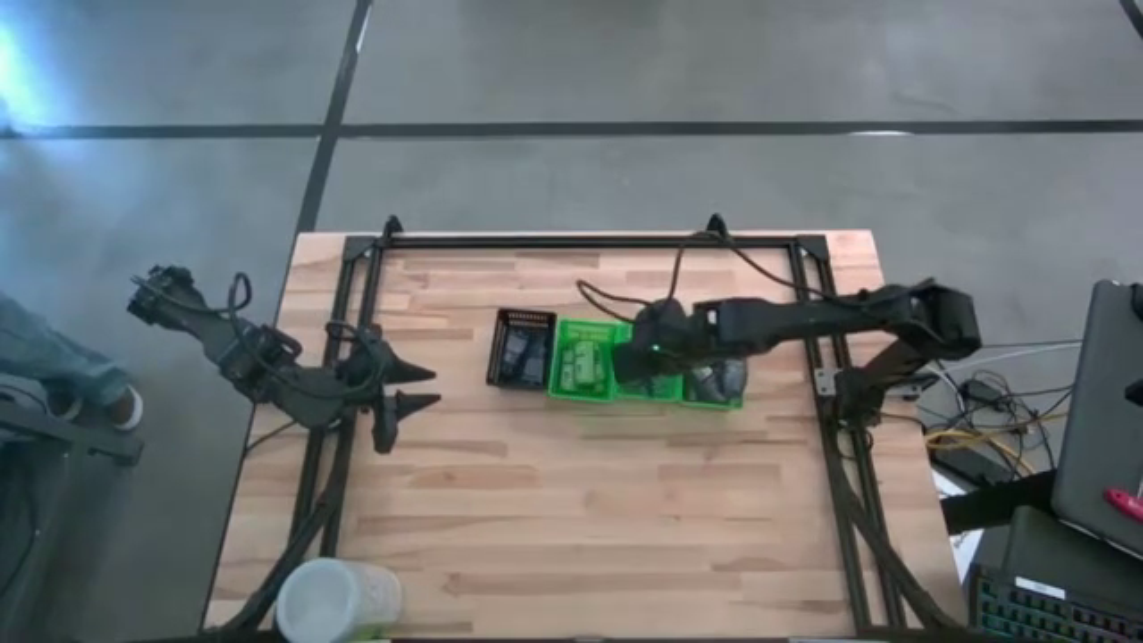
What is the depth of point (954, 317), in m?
0.671
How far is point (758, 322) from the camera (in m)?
0.717
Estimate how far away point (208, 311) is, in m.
0.715
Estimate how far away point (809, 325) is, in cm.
69.2
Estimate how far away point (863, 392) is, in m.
0.873
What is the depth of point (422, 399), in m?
0.782
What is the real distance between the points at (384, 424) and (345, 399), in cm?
6.9
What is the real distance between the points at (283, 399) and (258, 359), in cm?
8.5
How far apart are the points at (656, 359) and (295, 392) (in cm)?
50.2
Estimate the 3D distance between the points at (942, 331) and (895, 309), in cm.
7.4
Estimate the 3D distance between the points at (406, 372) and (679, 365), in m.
0.394
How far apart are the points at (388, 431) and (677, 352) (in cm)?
38.9
